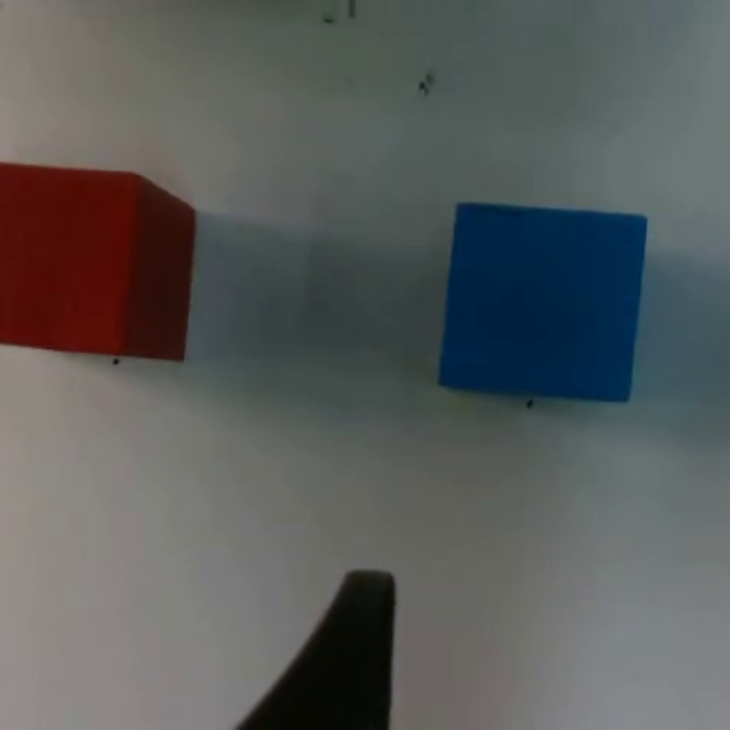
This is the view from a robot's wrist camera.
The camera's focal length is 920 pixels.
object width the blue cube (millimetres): 50
